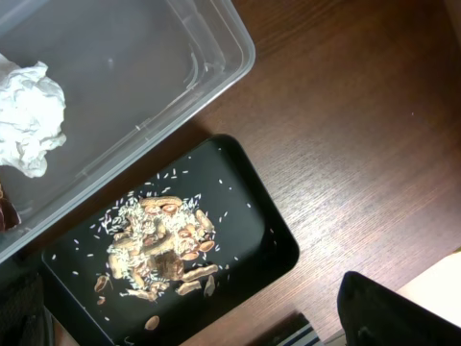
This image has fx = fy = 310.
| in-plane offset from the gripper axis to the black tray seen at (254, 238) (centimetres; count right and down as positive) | (8, 17) |
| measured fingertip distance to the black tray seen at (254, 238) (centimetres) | 32 |
